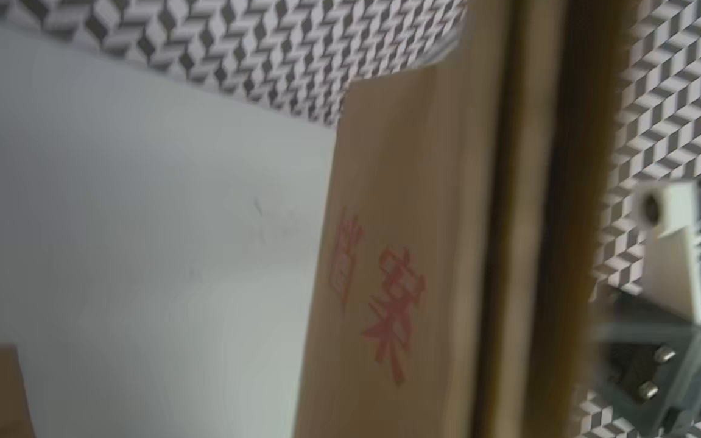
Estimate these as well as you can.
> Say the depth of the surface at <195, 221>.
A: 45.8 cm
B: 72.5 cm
A
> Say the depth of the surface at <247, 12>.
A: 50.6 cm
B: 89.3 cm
A
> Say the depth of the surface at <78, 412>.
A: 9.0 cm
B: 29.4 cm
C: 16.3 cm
B
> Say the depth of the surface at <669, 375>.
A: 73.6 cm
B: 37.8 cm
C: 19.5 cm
C
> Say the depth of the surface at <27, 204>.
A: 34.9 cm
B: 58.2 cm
A
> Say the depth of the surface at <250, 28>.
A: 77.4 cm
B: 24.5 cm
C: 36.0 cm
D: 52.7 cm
D
